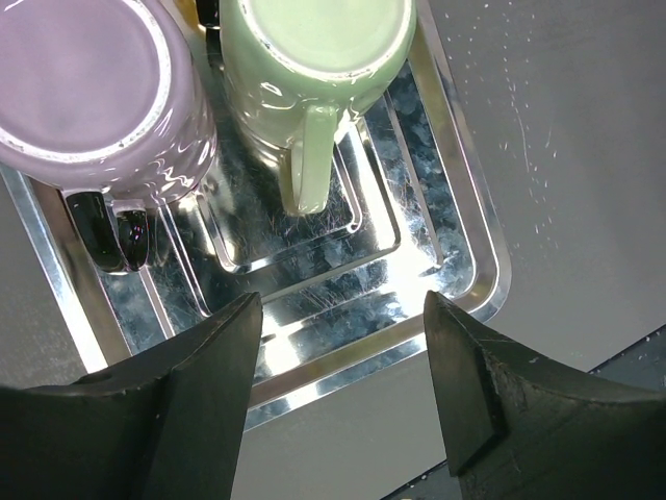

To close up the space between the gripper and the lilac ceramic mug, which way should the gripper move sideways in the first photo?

left

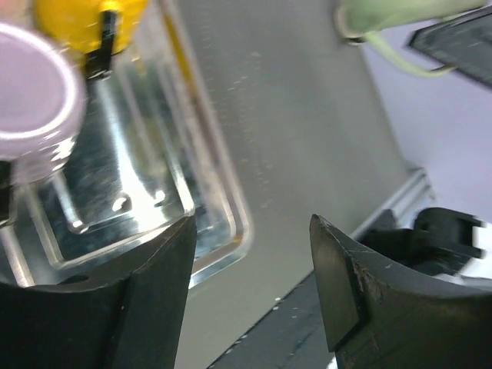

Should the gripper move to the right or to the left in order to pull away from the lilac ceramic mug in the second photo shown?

right

